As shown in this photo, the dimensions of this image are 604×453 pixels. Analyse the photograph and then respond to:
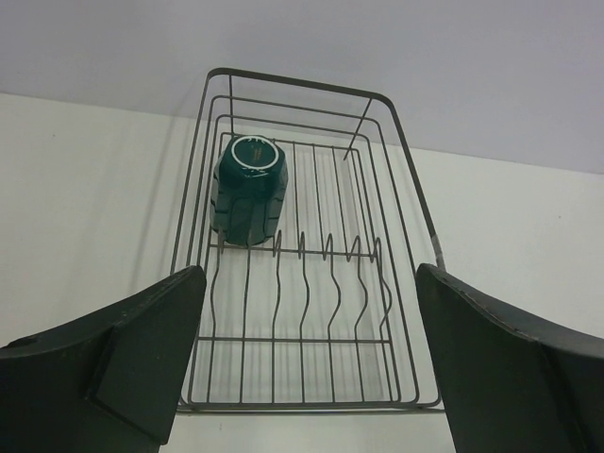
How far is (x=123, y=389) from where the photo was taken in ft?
0.286

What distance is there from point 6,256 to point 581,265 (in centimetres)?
77.0

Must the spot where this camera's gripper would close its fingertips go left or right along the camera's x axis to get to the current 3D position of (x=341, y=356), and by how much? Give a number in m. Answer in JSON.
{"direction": "right", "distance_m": 0.037}

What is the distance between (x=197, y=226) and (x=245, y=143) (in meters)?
0.140

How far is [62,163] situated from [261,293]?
0.310m

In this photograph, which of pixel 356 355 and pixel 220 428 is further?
pixel 356 355

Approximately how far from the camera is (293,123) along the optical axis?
0.584m

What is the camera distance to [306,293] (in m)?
0.437

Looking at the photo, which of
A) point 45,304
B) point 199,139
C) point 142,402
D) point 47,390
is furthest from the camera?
point 199,139

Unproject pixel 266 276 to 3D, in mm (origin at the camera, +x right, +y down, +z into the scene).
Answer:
(-48, 59, 438)

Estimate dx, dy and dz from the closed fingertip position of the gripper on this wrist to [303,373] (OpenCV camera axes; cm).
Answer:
(-0.4, 13.2, 22.9)

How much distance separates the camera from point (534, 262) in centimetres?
54.9

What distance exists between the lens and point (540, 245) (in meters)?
0.572

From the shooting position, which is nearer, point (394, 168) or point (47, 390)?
point (47, 390)

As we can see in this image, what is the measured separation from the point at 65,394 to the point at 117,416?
0.022 meters

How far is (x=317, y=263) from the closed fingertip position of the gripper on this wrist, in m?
0.315

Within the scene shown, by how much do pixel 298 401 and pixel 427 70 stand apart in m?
0.464

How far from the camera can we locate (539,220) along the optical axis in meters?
0.606

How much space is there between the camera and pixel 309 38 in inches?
18.74

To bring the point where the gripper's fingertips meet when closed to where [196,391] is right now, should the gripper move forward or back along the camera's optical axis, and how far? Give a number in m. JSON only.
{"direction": "forward", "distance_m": 0.204}

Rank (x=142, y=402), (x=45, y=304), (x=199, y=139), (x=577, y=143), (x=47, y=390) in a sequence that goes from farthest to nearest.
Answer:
(x=577, y=143) → (x=199, y=139) → (x=45, y=304) → (x=142, y=402) → (x=47, y=390)

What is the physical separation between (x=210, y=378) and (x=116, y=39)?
1.404 ft

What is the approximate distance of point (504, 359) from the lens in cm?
8.1

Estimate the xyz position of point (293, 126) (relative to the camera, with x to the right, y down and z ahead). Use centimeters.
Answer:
(-2.1, -16.0, 59.2)

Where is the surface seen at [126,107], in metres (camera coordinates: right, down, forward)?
(-0.268, -0.179, 0.545)

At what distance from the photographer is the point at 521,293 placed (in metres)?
0.510

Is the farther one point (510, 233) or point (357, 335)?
point (510, 233)
